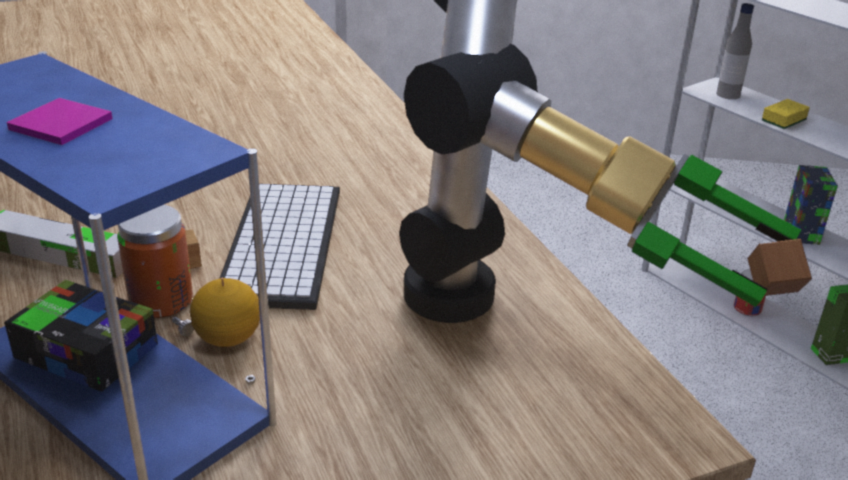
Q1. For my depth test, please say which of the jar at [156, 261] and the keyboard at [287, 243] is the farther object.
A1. The keyboard is the farther one.

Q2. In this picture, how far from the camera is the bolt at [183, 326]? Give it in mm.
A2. About 1078 mm from the camera.

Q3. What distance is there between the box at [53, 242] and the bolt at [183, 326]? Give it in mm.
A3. Somewhere around 248 mm.

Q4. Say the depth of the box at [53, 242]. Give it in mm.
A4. Around 1191 mm.

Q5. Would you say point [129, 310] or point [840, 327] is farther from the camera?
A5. Point [840, 327] is the farther one.

